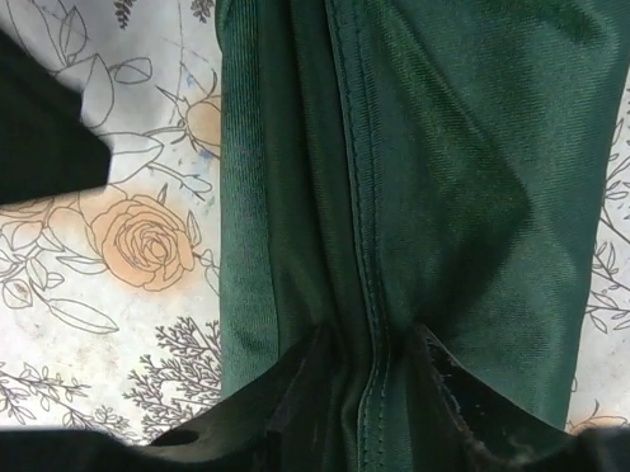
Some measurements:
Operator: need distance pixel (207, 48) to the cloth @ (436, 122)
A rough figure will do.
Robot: 58 millimeters
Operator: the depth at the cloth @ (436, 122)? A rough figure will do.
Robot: 132 millimeters
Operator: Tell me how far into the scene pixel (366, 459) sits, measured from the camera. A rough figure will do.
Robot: 143 millimeters
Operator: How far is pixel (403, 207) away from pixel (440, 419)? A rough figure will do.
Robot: 66 millimeters
